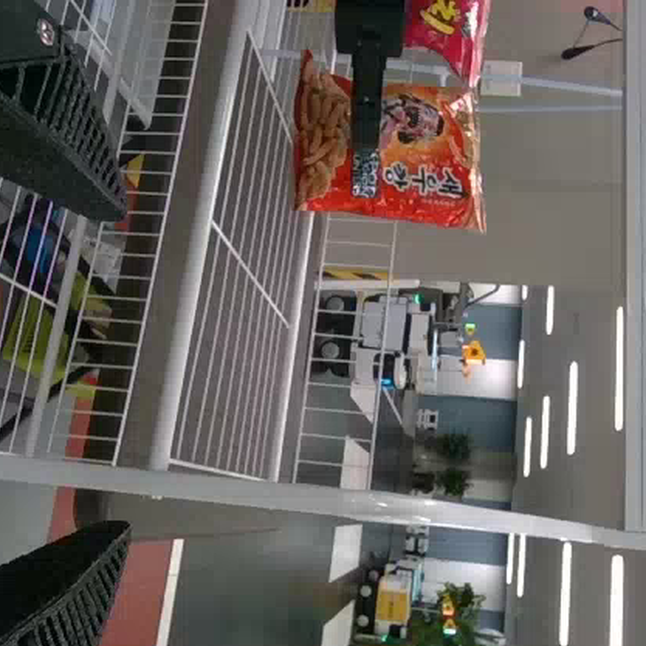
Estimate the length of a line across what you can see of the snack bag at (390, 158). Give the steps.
True size ≈ 14.4 cm
Opposite edges: (383, 218), (399, 84)
Size in the image = √((399 − 383)² + (218 − 84)²) = 135 px
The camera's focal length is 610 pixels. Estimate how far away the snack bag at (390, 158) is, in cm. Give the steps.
Distance from the camera = focal length × true size / size in the image = 610 × 14.4 / 135 = 65.1 cm
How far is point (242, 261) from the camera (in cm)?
48.8
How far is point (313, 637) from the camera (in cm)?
534.4
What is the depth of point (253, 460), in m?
0.56
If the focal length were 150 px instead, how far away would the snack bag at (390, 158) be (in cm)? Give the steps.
Distance from the camera = focal length × true size / size in the image = 150 × 14.4 / 135 = 16.0 cm
